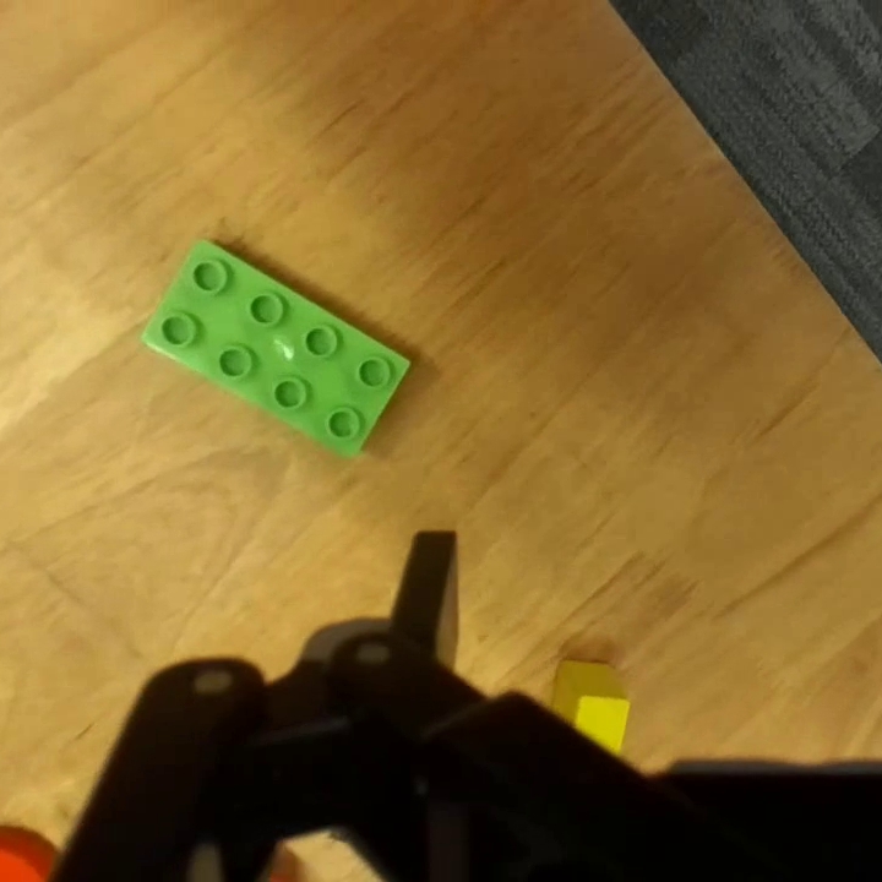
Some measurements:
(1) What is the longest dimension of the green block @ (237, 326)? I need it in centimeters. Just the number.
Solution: 6.2
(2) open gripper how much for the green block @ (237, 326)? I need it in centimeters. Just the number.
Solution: 3.1
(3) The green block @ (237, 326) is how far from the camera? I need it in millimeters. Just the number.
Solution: 234
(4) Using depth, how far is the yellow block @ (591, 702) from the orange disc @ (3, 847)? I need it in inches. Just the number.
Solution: 6.8
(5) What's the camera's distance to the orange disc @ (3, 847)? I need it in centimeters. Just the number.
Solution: 25.6
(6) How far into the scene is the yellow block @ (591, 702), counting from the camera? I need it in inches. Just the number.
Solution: 10.0
